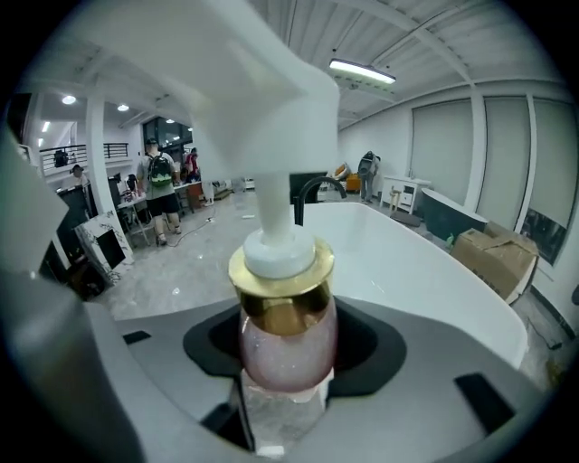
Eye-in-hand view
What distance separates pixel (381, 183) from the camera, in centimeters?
Depth: 330.4cm.
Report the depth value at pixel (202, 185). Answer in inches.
132.7in or so.
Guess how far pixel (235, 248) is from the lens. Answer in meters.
About 1.640m from the camera.
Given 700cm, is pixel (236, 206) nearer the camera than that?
Yes
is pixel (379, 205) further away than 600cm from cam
No
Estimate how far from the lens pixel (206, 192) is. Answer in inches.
136.7in or so.
